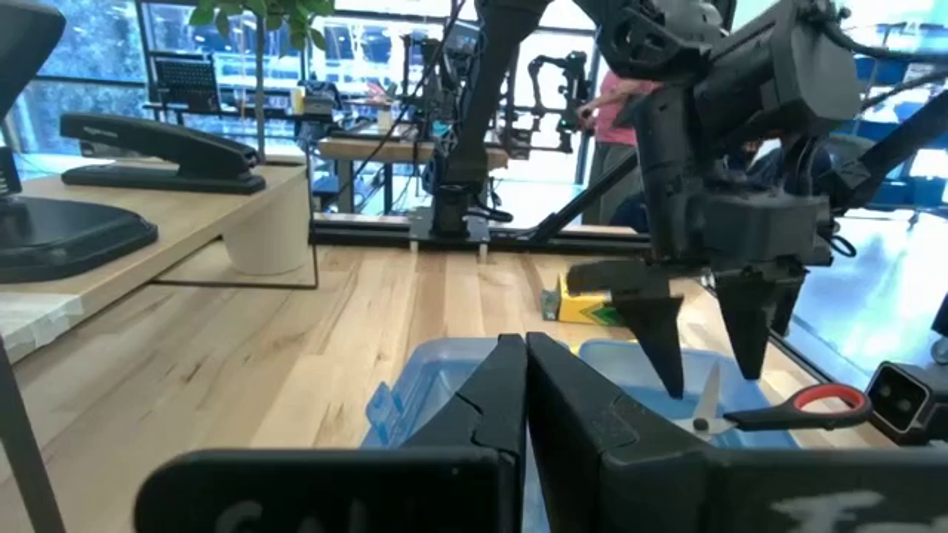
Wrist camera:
Question: Am I, at my fingertips, closer than 7 in to the scissors? (yes/no)
Answer: No

